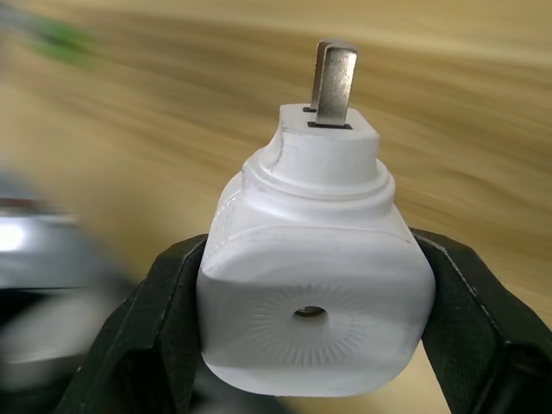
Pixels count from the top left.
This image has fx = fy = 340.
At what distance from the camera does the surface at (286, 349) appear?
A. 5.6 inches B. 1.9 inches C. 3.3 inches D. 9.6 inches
C
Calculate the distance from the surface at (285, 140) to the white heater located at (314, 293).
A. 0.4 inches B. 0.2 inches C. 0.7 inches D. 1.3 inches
D
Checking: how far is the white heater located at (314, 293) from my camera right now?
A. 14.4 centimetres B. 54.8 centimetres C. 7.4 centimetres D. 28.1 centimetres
C
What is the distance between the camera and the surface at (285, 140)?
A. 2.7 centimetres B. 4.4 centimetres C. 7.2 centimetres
C
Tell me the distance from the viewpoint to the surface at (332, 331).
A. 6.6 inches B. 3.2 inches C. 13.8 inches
B
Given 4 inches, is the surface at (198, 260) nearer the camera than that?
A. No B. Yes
B
